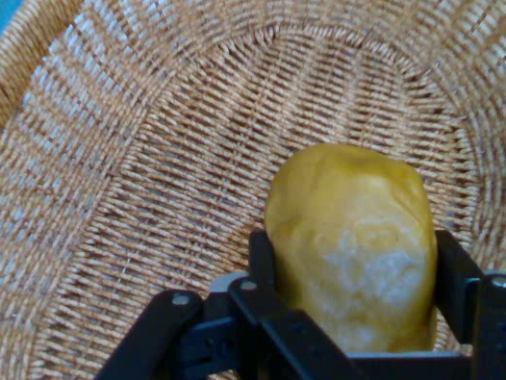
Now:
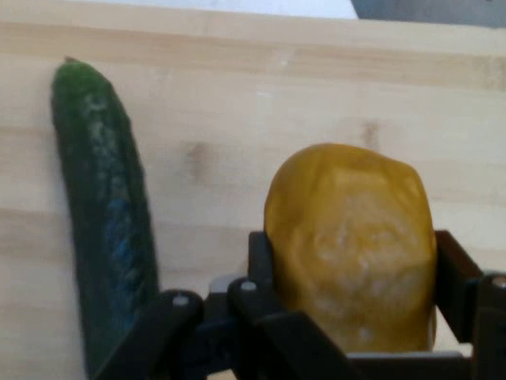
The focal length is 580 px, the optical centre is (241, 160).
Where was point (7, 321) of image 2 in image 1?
out of view
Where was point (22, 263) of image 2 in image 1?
out of view
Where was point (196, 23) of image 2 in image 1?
out of view
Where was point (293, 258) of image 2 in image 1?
moved
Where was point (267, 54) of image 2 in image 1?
out of view
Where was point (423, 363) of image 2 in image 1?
on the gripper
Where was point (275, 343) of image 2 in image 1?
on the gripper
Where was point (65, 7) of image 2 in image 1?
out of view
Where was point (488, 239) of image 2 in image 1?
out of view
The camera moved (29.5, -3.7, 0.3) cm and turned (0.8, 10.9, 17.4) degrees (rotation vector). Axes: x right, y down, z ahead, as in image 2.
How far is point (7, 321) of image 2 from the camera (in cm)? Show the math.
Same point in image 1: out of view, so can't triangulate
Depth ≈ 27.9 cm
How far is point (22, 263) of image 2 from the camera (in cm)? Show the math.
Same point in image 1: out of view, so can't triangulate
Depth ≈ 29.2 cm
